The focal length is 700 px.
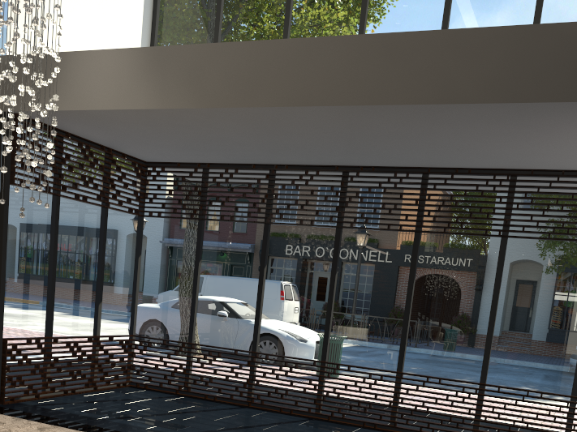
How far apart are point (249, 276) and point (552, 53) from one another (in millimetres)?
4209

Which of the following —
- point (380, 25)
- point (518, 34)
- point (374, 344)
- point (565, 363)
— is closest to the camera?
point (518, 34)

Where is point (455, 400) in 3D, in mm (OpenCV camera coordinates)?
(1748, 1884, 7133)

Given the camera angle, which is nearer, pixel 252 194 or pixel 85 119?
pixel 85 119

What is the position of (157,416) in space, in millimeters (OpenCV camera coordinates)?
(-1347, 2006, 6894)

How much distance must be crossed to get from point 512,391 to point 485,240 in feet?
5.12

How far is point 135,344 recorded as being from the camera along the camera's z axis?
8.66m

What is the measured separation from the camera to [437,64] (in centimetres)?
540

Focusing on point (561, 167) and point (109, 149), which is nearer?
point (561, 167)

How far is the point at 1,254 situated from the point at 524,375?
5.29 metres

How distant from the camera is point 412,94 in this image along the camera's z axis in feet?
17.8

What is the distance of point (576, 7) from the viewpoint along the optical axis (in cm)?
739

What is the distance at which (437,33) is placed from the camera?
5434 mm

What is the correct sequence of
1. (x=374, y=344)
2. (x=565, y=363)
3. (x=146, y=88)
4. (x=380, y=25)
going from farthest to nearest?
(x=380, y=25)
(x=374, y=344)
(x=565, y=363)
(x=146, y=88)

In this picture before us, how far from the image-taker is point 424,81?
5415 mm

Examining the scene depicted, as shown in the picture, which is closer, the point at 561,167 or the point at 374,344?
the point at 561,167

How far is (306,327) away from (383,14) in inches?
132

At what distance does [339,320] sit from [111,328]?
9.24 ft

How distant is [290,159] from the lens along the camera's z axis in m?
7.88

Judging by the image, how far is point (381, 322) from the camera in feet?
25.0

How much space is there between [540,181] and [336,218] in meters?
2.09

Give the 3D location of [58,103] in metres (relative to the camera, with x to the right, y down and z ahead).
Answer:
(-2.08, -0.99, 6.66)

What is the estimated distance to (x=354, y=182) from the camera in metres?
7.91
